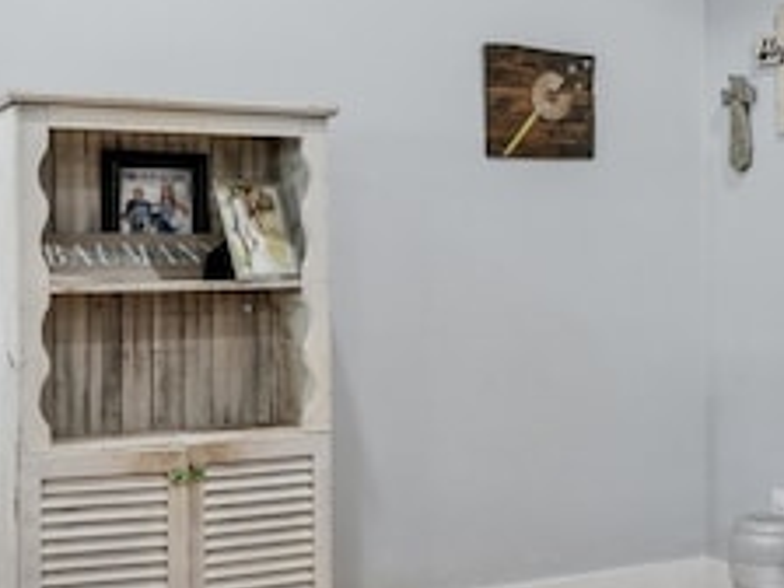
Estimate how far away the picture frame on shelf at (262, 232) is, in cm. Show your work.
Edges: (245, 182), (269, 282)
Physical size ≈ 25.6 cm
Size in the image = √((269 − 245)² + (282 − 182)²) = 103 px
Focal length ≈ 1320 px
Depth = focal length × physical size / size in the image = 1320 × 25.6 / 103 = 328.1 cm
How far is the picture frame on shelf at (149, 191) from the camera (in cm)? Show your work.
Edges: (100, 192), (208, 191)
Physical size ≈ 27.4 cm
Size in the image = √((208 − 100)² + (192 − 191)²) = 108 px
Depth = focal length × physical size / size in the image = 1320 × 27.4 / 108 = 334.9 cm
